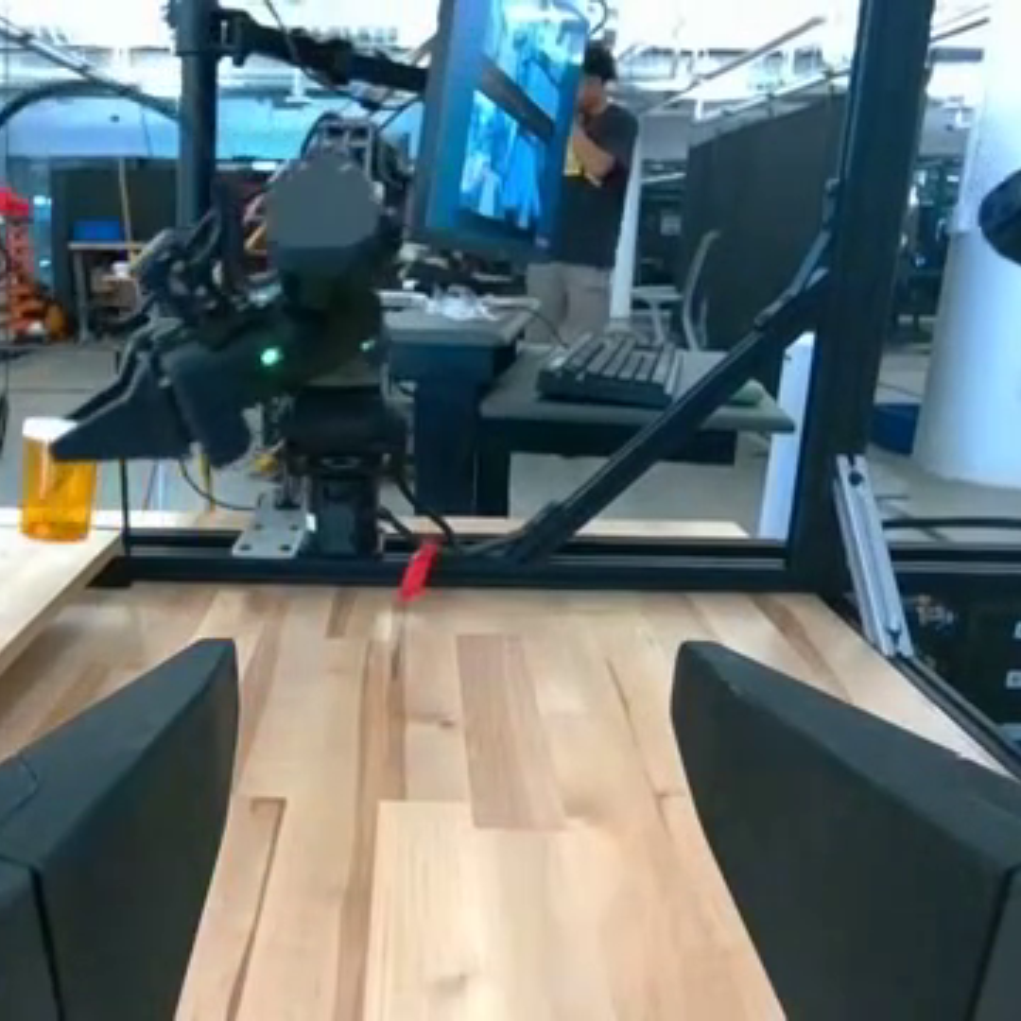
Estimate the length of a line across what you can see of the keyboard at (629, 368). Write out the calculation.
Real span ≈ 16.5 cm
Endpoints: (547, 361), (677, 372)
Span in the image = √((677 - 547)² + (372 - 361)²) = 130 px
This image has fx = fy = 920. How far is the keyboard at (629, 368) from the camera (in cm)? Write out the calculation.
Depth = focal length × real span / span in the image = 920 × 16.5 / 130 = 116.8 cm
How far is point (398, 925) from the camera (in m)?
0.362
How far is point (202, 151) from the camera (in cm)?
115.0
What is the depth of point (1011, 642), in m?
0.688
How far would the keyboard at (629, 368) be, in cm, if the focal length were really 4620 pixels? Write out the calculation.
Depth = focal length × real span / span in the image = 4620 × 16.5 / 130 = 586.4 cm
